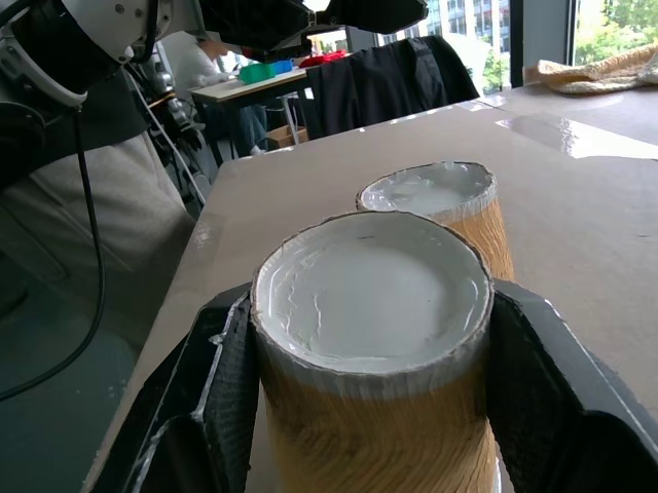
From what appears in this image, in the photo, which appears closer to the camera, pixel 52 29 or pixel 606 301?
pixel 606 301

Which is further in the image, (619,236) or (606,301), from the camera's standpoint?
(619,236)

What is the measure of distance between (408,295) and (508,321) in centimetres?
2.0

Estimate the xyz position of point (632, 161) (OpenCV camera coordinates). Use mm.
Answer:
(248, -68, 322)

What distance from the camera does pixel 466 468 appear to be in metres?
0.080

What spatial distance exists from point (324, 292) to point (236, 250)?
0.271 meters

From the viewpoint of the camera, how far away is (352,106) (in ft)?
3.199

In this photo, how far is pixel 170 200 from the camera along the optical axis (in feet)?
1.812

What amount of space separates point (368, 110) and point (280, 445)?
3.172ft

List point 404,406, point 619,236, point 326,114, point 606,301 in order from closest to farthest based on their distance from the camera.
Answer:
point 404,406 → point 606,301 → point 619,236 → point 326,114

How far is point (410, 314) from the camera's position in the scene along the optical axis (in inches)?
3.16

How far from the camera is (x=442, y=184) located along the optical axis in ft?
0.525

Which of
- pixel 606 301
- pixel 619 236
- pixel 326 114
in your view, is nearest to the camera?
pixel 606 301

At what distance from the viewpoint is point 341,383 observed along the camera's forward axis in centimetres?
6.8

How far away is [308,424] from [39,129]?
1.018ft

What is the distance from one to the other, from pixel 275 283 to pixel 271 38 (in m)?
0.204

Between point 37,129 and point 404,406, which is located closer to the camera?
point 404,406

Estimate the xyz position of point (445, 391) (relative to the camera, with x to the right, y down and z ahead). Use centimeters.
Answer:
(2.1, 2.5, 7.1)

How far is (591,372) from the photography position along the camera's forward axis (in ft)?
0.198

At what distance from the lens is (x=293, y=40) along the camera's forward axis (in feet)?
0.820

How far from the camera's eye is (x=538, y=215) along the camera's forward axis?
0.284 metres

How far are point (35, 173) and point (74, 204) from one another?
0.047m

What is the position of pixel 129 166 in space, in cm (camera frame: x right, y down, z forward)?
(-24.9, -10.2, 51.4)
